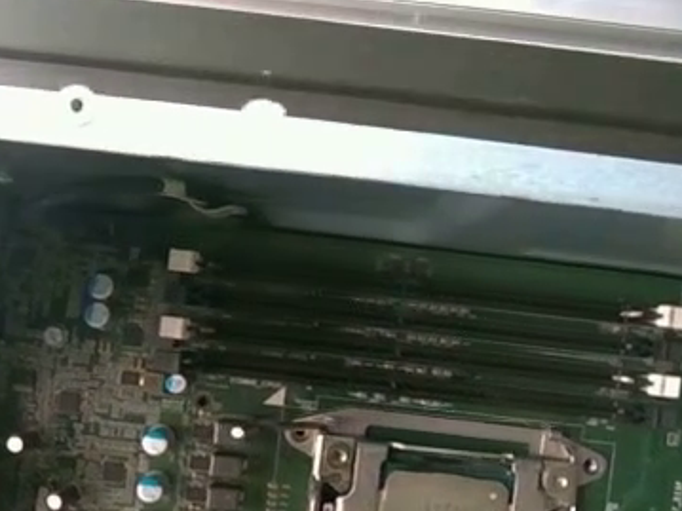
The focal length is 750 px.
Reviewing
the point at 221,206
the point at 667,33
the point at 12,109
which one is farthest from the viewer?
the point at 667,33

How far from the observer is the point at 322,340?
0.243 metres

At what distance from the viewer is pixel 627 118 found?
0.096 meters

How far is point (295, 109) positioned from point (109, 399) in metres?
0.173

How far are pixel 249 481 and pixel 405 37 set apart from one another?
0.179 metres

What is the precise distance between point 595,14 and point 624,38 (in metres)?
0.013

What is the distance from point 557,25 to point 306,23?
0.672 ft

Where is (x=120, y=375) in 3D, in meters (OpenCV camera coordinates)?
(-0.072, 0.039, 0.240)

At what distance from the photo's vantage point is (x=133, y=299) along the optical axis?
24.2cm

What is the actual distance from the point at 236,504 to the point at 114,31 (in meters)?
0.176

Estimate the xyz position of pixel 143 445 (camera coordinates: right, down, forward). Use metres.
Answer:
(-0.063, 0.060, 0.232)

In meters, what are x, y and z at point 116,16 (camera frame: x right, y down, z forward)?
(-0.028, -0.030, 0.095)

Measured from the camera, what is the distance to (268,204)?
0.733 feet

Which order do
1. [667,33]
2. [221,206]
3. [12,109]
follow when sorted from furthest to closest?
[667,33] → [221,206] → [12,109]

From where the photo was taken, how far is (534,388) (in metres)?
0.243

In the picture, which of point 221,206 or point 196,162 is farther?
point 221,206

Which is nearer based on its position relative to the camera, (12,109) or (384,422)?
(12,109)

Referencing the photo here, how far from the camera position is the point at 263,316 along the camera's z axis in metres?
0.242

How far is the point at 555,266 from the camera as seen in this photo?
24.7 cm

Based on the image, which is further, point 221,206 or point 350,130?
point 221,206

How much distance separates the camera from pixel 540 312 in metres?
0.245

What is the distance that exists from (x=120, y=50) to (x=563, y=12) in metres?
0.219

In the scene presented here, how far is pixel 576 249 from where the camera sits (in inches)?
8.89
